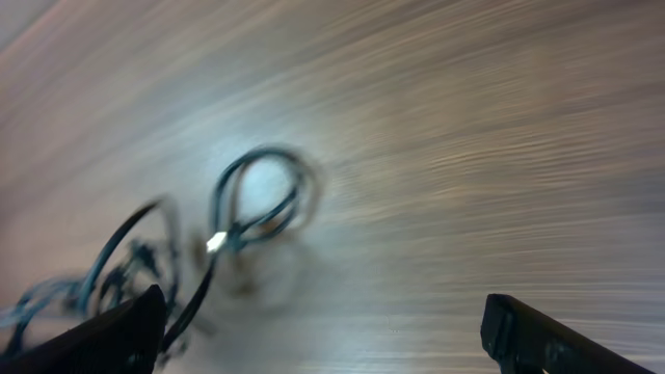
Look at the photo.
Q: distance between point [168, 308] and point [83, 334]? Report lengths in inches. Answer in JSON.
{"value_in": 15.3}

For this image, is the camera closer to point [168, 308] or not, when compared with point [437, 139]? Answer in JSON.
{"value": false}

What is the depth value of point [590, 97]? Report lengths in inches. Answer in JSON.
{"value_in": 8.6}

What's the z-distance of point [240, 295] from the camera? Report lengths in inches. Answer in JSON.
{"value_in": 14.1}

